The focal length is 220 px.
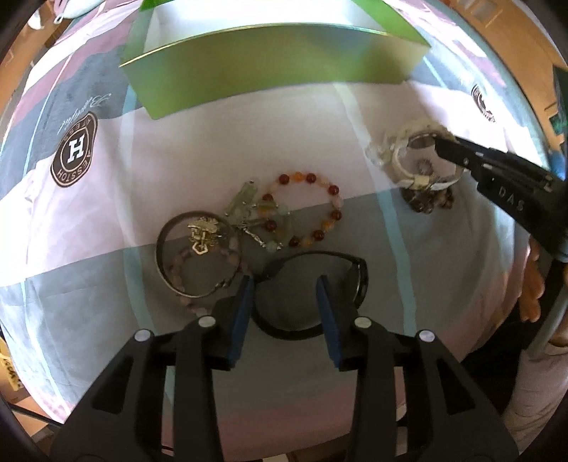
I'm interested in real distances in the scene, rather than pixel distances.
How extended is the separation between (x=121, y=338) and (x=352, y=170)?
235 mm

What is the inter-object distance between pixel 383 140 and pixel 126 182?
0.749 feet

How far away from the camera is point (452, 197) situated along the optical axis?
0.177 m

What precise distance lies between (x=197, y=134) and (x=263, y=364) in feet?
0.602

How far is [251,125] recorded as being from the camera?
16.2 cm

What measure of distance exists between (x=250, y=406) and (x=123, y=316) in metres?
0.123

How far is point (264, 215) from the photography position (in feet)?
0.502

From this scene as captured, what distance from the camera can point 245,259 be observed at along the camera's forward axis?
0.482ft

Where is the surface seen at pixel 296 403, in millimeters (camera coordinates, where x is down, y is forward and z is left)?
(143, 133, -10)

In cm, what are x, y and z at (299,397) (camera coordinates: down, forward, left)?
(13.6, 13.4, -1.3)

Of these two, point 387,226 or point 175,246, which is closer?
point 175,246

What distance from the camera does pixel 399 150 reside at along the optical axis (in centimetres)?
16.1

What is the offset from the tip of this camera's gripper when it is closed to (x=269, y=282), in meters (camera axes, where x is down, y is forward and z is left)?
(0.004, 0.017, 0.009)

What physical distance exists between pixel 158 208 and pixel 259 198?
3.02 inches

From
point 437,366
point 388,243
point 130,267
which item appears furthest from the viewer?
point 388,243

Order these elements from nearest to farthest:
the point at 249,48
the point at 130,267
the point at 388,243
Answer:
the point at 249,48 → the point at 130,267 → the point at 388,243

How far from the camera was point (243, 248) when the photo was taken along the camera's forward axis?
0.148m

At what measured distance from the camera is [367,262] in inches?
6.25

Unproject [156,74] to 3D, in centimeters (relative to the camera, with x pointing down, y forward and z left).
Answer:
(-10.3, 10.2, 8.6)

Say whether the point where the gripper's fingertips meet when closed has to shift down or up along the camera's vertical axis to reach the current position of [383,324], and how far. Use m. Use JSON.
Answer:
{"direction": "down", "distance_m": 0.046}

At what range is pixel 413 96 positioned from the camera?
0.197 m

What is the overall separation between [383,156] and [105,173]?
247mm

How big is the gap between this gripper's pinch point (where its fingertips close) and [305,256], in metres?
0.030

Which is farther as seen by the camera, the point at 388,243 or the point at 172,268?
the point at 388,243

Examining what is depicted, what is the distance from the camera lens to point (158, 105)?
0.441ft

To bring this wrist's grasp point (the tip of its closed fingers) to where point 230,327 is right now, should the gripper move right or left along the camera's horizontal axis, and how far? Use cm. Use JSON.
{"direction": "left", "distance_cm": 2.0}

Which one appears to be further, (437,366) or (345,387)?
(345,387)
